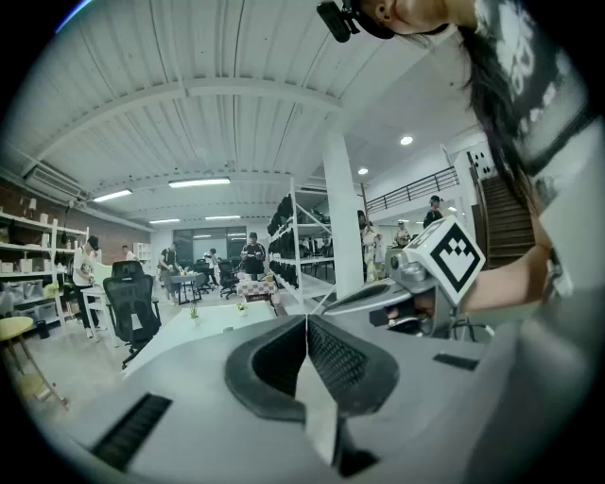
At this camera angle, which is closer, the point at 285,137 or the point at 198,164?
the point at 285,137

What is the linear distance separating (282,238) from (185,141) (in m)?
2.269

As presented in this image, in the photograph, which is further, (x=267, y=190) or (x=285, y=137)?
(x=267, y=190)

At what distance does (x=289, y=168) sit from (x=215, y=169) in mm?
1623

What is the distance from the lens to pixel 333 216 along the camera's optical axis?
1705mm

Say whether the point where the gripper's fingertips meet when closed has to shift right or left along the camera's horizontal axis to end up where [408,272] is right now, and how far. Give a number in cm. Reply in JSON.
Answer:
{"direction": "right", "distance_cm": 11.2}

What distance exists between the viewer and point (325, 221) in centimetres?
197.4

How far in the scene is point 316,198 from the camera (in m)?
1.923

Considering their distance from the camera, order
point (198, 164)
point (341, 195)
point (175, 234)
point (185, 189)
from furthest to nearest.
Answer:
point (175, 234), point (185, 189), point (198, 164), point (341, 195)

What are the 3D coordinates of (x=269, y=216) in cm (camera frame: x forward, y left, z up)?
(554.4, 133.0, 111.8)

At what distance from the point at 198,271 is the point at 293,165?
4304mm

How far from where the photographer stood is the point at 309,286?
6.722ft

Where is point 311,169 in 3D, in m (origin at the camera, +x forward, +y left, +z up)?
(3.043, -0.189, 1.705)

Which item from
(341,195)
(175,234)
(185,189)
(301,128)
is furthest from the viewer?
(175,234)

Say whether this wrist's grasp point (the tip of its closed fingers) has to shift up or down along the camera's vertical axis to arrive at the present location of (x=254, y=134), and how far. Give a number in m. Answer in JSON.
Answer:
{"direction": "up", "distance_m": 1.780}

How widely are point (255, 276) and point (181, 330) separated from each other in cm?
218.9

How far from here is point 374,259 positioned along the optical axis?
5.393 feet

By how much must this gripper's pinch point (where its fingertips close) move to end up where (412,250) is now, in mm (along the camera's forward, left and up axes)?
(33, -120, 45)

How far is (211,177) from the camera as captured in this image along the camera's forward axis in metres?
2.314

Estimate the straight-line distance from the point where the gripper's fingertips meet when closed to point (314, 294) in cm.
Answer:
165.7

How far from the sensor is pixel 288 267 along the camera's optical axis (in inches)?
72.02

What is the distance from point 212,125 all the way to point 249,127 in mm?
542

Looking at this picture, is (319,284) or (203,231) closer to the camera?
(319,284)

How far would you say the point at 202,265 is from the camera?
4173 mm

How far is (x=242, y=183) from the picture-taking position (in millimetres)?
3439

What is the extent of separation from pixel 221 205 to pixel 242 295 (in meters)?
3.778

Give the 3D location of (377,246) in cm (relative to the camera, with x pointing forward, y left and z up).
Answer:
(165.9, -92.7, -2.9)
